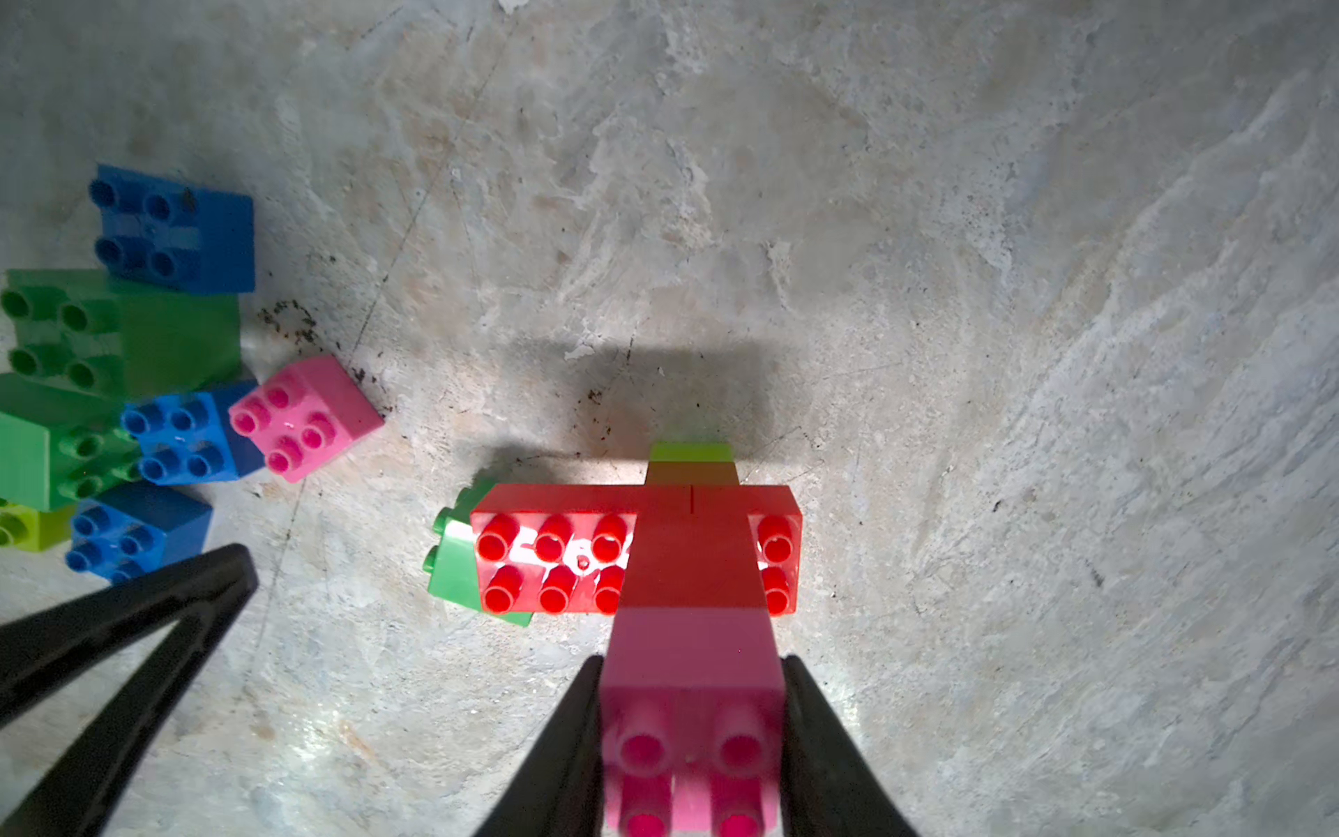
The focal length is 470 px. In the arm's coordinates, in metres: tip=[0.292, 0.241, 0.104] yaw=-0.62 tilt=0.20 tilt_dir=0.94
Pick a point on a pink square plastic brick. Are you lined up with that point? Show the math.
Pink square plastic brick: pixel (688, 723)
Spot straight below the gripper: (685, 682)
Error right in the picture ~ 0.000 m
Error up in the picture ~ 0.005 m (as if seen from straight overhead; perspective puts the point's pixel below the landing spot)
Picture right, in the arm's axes = (cos(yaw), sin(yaw)) = (cos(-0.62), sin(-0.62)) = (0.814, -0.581)
Picture up, in the arm's axes = (-sin(yaw), cos(yaw)) = (0.581, 0.814)
Move = error right * picture right + error up * picture up = 0.000 * (0.814, -0.581) + 0.005 * (0.581, 0.814) = (0.003, 0.004) m
New position = tip + move = (0.292, 0.241) + (0.003, 0.004) = (0.295, 0.245) m
Length of the move = sqrt(0.003**2 + 0.004**2) = 0.005 m
Lined up (within 0.02 m)? 0.005 < 0.02, so yes
